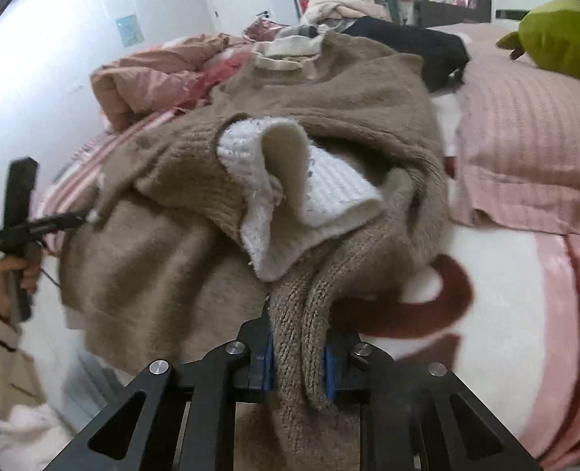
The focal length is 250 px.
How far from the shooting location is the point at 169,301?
0.415 ft

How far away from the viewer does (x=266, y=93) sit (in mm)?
326

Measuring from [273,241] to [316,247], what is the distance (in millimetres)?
17

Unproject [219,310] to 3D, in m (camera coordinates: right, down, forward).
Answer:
(-0.039, 0.041, 0.129)

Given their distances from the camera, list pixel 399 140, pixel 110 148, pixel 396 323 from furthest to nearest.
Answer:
pixel 110 148
pixel 399 140
pixel 396 323

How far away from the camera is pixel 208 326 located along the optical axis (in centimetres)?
12.5

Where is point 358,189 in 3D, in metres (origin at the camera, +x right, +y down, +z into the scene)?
(0.028, -0.019, 0.099)

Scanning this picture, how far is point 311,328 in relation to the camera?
0.084 metres

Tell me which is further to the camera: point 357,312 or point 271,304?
point 357,312

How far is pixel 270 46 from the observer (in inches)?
13.33

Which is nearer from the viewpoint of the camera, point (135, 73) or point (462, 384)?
point (462, 384)

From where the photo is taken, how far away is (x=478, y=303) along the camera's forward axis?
0.316 ft

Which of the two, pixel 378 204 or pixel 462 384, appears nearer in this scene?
pixel 462 384

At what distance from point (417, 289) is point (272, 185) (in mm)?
91

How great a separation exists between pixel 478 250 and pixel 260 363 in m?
0.132

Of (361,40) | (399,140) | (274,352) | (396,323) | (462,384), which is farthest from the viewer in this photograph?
(361,40)

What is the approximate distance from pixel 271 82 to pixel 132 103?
61.0cm

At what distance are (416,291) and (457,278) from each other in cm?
2.6

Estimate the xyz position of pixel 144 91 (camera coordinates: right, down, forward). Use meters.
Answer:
(-0.492, -0.484, 0.623)

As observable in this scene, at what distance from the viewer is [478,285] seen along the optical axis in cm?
10.2

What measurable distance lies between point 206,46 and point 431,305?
47.31 inches

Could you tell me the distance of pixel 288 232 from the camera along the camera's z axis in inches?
3.87

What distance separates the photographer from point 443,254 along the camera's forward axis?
0.123 metres
